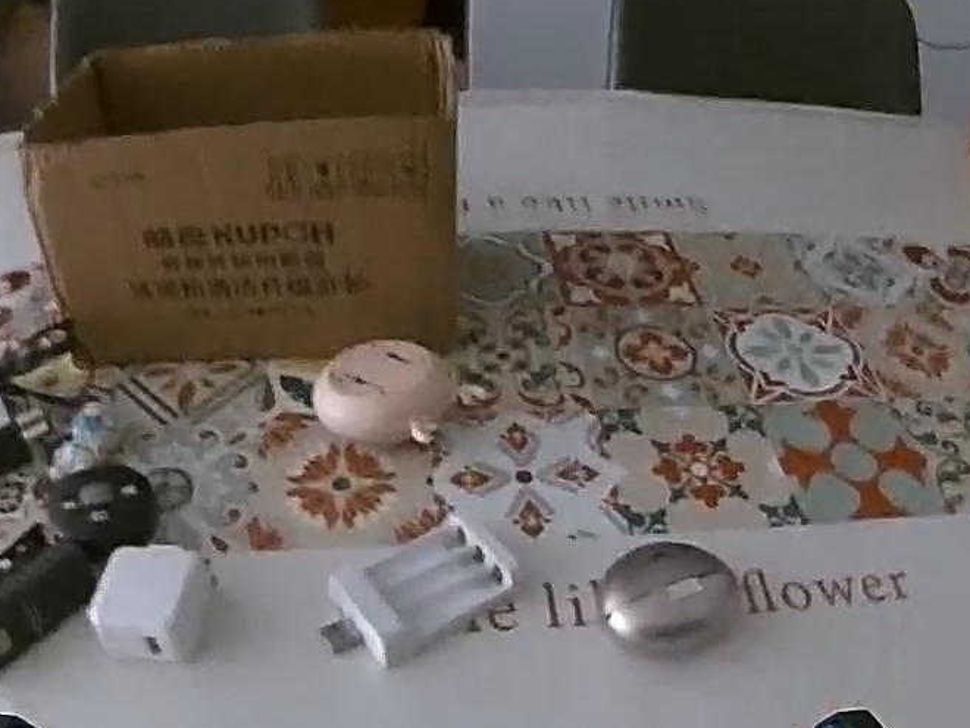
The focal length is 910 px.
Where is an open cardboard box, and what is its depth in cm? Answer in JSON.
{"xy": [253, 205], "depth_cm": 44.8}
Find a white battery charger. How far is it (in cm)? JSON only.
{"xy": [419, 587], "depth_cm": 39.7}
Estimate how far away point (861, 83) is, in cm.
86.7
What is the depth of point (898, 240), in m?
0.64
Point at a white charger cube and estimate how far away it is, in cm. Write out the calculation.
Location: (150, 605)
Edge pixels: (136, 660), (166, 544)
Size in pixels = sqrt((166 - 136)**2 + (660 - 544)**2) = 120 px
Physical size ~ 5.2 cm
Distance = focal length * physical size / size in pixels = 910 * 5.2 / 120 = 39.4 cm
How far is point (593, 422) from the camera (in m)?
0.49
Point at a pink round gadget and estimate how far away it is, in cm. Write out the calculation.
Location: (382, 389)
Edge pixels: (312, 393), (456, 393)
Size in pixels = 456 - 312 = 144 px
Physical size ~ 7.3 cm
Distance = focal length * physical size / size in pixels = 910 * 7.3 / 144 = 46.1 cm
